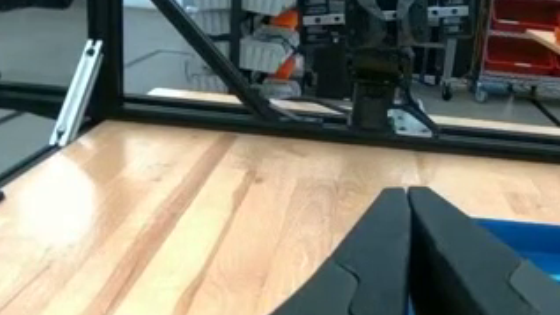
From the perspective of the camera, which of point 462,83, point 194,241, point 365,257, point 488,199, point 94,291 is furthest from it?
point 462,83

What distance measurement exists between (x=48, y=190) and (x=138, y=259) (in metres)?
0.17

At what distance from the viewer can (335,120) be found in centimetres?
80.0

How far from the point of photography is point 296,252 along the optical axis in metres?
0.49

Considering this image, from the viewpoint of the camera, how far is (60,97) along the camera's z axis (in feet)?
2.67

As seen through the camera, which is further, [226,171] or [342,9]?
[226,171]

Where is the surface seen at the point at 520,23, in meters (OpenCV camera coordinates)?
(1.794, -0.994, 3.999)

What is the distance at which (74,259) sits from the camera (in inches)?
18.58

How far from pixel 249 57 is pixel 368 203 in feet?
7.69

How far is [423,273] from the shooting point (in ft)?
0.28

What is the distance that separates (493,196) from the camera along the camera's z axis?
62.1 cm

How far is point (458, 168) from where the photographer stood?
699 mm

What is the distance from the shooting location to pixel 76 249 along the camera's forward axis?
1.595ft

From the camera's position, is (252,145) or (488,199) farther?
(252,145)

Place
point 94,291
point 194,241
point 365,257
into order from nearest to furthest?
point 365,257 → point 94,291 → point 194,241

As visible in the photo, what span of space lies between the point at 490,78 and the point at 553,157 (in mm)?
3843

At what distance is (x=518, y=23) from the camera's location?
3985 mm

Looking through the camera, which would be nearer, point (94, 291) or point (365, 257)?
point (365, 257)

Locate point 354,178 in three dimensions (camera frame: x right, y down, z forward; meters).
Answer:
(0.087, 0.024, 0.648)

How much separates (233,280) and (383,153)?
33.9 centimetres

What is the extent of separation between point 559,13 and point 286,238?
4.11 m

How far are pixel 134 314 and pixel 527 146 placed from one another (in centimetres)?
55.4

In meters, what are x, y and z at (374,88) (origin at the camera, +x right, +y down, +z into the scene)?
(0.127, -0.092, 0.745)
